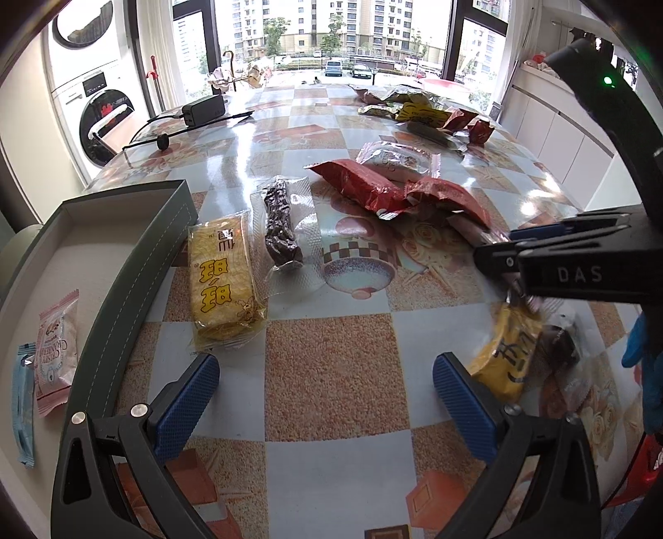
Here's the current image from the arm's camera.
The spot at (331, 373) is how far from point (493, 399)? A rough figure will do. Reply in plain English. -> Somewhere around 73 mm.
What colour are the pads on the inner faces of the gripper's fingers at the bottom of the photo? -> The pads on the gripper's fingers are blue.
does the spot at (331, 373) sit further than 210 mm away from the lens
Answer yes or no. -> No.
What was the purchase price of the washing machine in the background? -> The price of the washing machine cannot be determined from the photo.
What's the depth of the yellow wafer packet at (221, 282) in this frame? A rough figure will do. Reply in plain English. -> Roughly 127 mm from the viewpoint.
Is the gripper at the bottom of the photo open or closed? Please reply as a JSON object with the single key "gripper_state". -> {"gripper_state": "open"}
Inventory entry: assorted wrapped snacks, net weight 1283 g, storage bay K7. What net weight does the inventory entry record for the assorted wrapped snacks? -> The inventory entry records a net weight of 1283 g.
